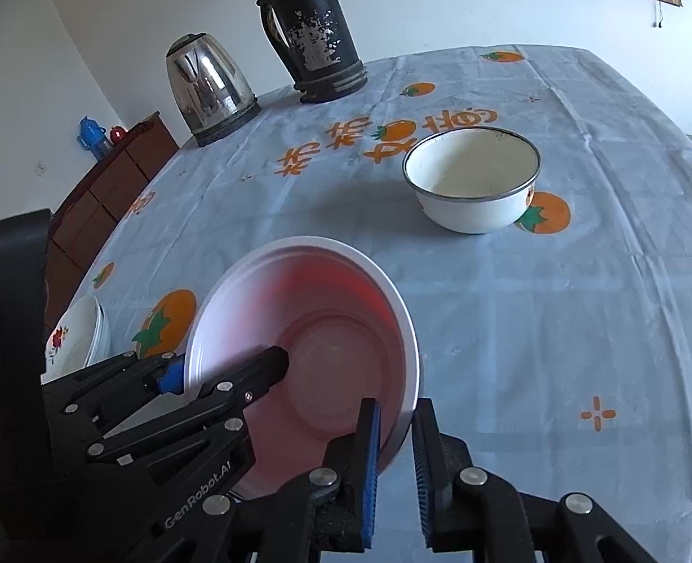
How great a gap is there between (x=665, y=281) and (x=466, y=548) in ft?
0.778

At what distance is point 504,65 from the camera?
48.3 cm

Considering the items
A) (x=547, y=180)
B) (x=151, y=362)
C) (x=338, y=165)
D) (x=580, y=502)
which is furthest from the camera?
(x=338, y=165)

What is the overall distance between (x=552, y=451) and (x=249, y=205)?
38.5cm

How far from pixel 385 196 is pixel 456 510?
11.35 inches

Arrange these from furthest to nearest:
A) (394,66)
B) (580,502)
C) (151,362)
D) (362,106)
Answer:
1. (394,66)
2. (362,106)
3. (151,362)
4. (580,502)

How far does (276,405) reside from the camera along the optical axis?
0.572 feet

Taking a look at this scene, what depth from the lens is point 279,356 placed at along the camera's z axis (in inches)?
6.80

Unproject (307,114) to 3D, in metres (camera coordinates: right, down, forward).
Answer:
(-0.073, -0.285, 0.544)

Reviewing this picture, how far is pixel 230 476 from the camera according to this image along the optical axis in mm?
97

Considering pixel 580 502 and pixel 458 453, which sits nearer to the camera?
pixel 580 502

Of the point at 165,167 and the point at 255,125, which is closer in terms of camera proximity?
the point at 255,125

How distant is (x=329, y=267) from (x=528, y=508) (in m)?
0.129

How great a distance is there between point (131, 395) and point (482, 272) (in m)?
0.228

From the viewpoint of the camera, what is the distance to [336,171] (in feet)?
1.248

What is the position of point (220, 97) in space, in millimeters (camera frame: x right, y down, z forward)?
(-269, -383, 615)

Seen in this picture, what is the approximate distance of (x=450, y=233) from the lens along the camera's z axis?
26.2 centimetres

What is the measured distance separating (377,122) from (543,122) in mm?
214

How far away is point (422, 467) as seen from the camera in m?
0.081

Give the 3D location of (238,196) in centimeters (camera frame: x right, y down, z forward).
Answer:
(-14.2, -11.2, 43.0)

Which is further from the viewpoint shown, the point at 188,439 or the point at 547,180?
the point at 547,180

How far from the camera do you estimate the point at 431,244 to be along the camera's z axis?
0.261 metres

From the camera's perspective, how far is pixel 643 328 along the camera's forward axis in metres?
0.158
